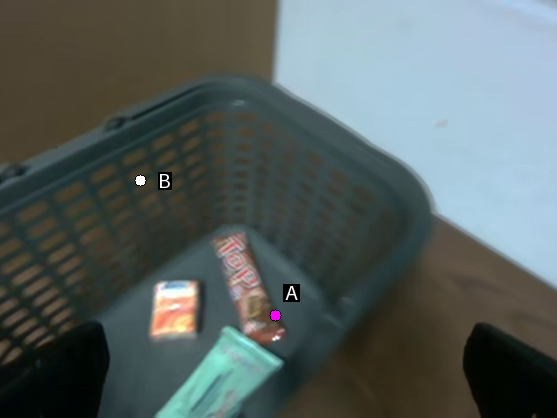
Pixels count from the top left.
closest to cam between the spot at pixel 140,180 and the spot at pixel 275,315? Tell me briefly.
The spot at pixel 140,180 is closest.
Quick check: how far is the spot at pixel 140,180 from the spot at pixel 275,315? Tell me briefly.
Roughly 24.6 centimetres in a straight line.
